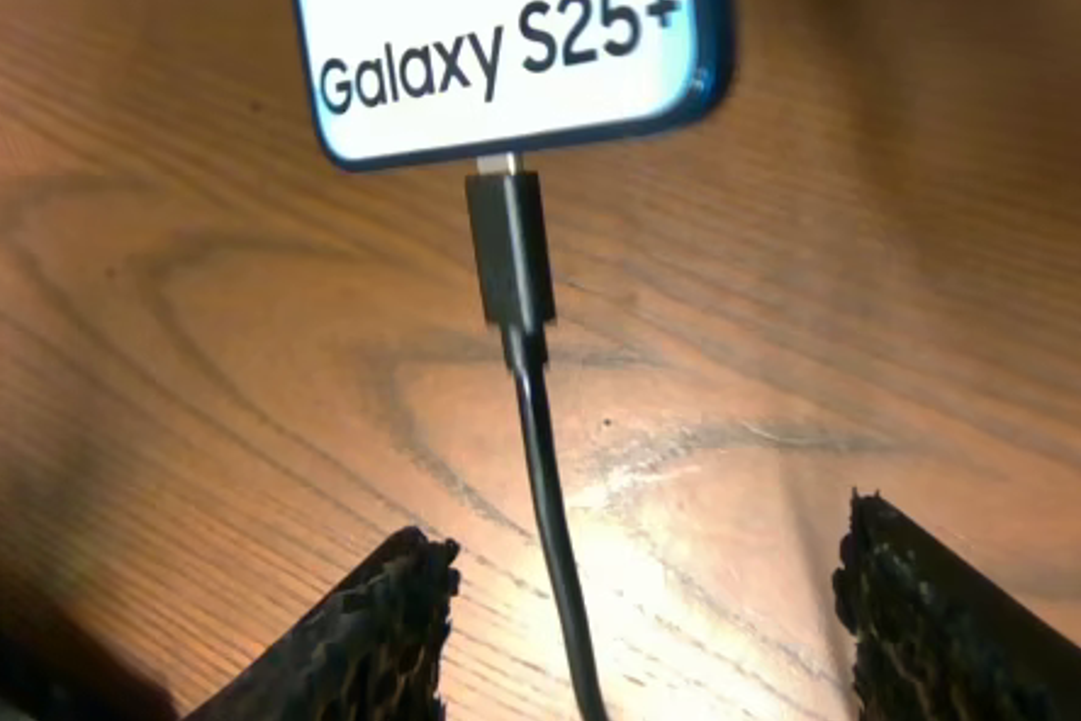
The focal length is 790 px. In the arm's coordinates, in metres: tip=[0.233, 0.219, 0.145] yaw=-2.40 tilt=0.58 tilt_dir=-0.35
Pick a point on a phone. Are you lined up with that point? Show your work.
Phone: at (502, 10)
Going straight down, the gripper lands at: (763, 450)
Gap right in the picture: about -0.014 m
Gap up in the picture: about 0.072 m
Picture right, in the arm's axes = (cos(yaw), sin(yaw)) = (cos(-2.40), sin(-2.40)) = (-0.737, -0.675)
Picture up, in the arm's axes = (-sin(yaw), cos(yaw)) = (0.675, -0.737)
Move = gap right * picture right + gap up * picture up = -0.014 * (-0.737, -0.675) + 0.072 * (0.675, -0.737) = (0.059, -0.044) m
New position = tip + move = (0.233, 0.219) + (0.059, -0.044) = (0.292, 0.175) m
Distance to move = sqrt(0.059^2 + (-0.044)^2) = 0.074 m
Lined up (within 0.02 m)? 0.074 >= 0.02, so no
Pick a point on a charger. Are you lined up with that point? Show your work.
Charger: at (507, 252)
Going straight down, the gripper lands at: (763, 450)
Gap right in the picture: about -0.018 m
Gap up in the picture: about 0.042 m
Picture right, in the arm's axes = (cos(yaw), sin(yaw)) = (cos(-2.40), sin(-2.40)) = (-0.737, -0.675)
Picture up, in the arm's axes = (-sin(yaw), cos(yaw)) = (0.675, -0.737)
Move = gap right * picture right + gap up * picture up = -0.018 * (-0.737, -0.675) + 0.042 * (0.675, -0.737) = (0.042, -0.019) m
New position = tip + move = (0.233, 0.219) + (0.042, -0.019) = (0.275, 0.200) m
Distance to move = sqrt(0.042^2 + (-0.019)^2) = 0.046 m
Lined up (within 0.02 m)? 0.046 >= 0.02, so no
